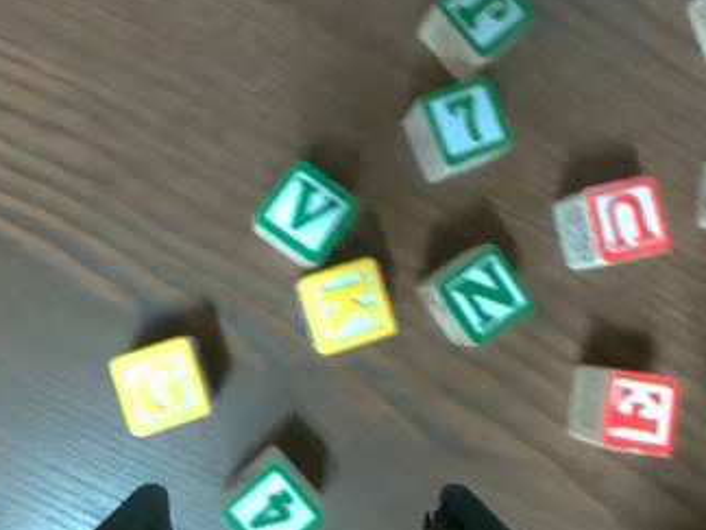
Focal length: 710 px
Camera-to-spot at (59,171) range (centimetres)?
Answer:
roughly 28.6 cm
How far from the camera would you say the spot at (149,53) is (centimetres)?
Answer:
roughly 29.5 cm
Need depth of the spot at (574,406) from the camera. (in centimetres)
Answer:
roughly 30.5 cm
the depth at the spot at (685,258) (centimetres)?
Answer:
roughly 32.1 cm
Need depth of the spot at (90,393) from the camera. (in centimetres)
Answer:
roughly 28.1 cm
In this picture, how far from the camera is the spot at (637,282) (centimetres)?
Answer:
roughly 31.7 cm
